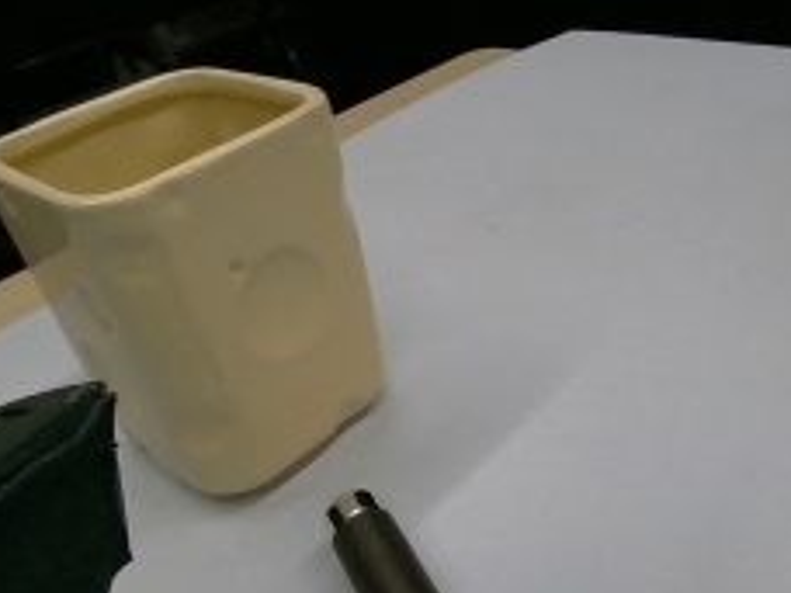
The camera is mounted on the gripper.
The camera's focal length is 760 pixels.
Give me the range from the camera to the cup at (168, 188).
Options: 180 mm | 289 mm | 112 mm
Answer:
180 mm
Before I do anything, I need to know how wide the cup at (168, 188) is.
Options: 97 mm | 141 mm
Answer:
97 mm
